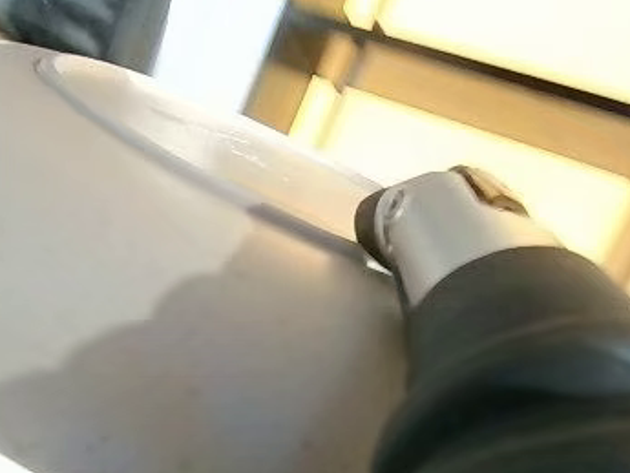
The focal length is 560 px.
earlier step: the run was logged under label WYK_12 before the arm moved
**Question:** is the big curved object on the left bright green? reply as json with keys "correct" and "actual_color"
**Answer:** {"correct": false, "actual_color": "off-white"}

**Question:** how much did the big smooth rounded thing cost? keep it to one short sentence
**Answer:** i can't tell its price from a photo.

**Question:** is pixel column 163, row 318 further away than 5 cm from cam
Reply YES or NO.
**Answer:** YES

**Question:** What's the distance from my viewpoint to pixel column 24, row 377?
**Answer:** The camera is 7.5 cm from pixel column 24, row 377.

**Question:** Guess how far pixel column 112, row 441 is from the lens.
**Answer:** Maybe 7.4 cm.

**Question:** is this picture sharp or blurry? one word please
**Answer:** blurry

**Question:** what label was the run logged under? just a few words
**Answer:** label WYK_12

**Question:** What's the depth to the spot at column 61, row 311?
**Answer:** Approximately 8.0 cm.

